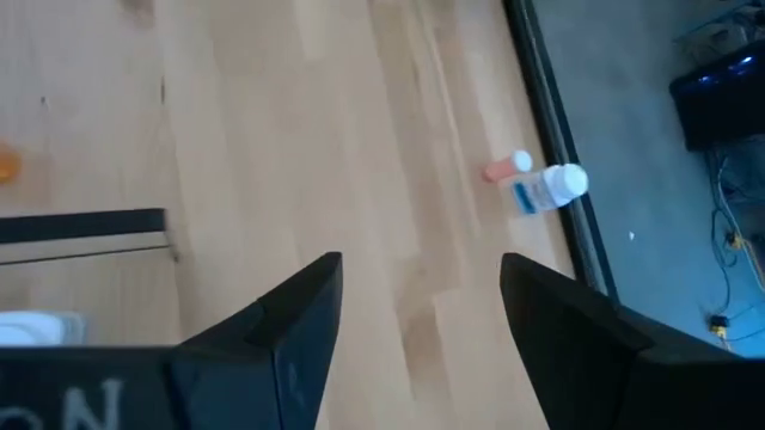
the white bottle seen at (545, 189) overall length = 3.6 inches
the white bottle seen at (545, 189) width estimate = 1.9 inches
